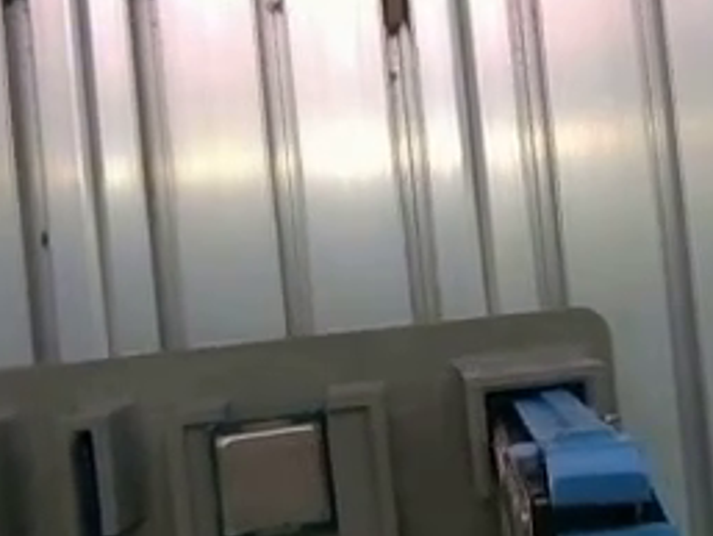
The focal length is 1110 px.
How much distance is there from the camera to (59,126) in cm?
35.7

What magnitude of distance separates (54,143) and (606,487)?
0.23 m

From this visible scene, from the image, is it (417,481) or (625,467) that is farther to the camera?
(417,481)

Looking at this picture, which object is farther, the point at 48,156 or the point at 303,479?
the point at 48,156

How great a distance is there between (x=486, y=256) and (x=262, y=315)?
0.07 metres

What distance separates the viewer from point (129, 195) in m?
0.35

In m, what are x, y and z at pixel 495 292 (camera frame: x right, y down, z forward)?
(0.044, 0.008, 0.344)

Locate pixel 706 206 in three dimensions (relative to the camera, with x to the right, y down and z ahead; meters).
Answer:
(0.111, -0.019, 0.340)

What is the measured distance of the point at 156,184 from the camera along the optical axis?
358 mm

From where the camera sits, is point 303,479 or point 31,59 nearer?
point 303,479

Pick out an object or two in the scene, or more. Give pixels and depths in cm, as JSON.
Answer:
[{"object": "processor chip", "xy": [273, 476], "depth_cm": 33.1}, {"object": "holder tray", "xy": [23, 417], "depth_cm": 34.6}]

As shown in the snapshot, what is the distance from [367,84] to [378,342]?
81mm

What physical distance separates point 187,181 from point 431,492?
12.3 centimetres

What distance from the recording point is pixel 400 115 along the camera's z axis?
1.165 feet

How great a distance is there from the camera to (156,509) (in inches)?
13.43

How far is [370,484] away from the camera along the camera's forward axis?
33.1cm

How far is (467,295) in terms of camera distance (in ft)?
1.13

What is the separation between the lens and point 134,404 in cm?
34.2
